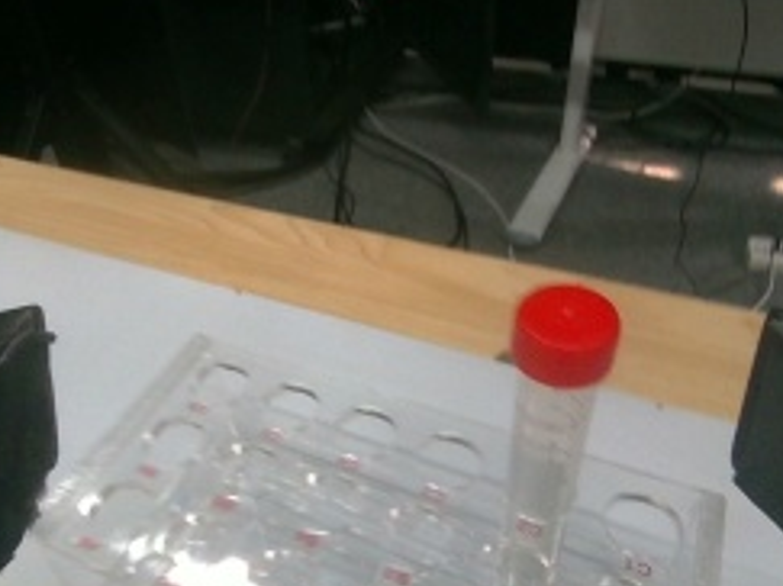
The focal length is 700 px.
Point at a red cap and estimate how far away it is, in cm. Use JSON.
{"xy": [565, 336], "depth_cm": 13.6}
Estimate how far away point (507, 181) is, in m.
1.59
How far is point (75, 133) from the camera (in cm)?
154.0
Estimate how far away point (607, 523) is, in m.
0.17
